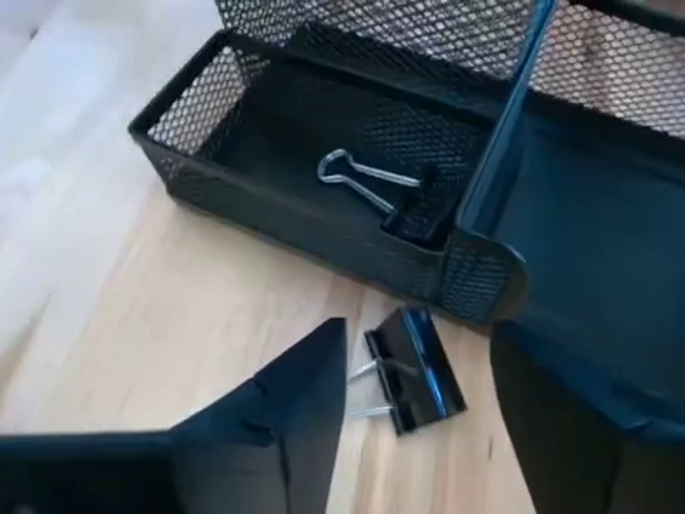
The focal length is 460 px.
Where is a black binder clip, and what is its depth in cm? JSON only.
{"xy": [408, 363], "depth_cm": 14.0}
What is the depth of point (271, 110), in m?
0.177
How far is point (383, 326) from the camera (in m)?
0.147
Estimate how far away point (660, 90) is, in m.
0.191
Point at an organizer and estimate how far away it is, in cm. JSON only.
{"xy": [618, 169], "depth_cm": 17.4}
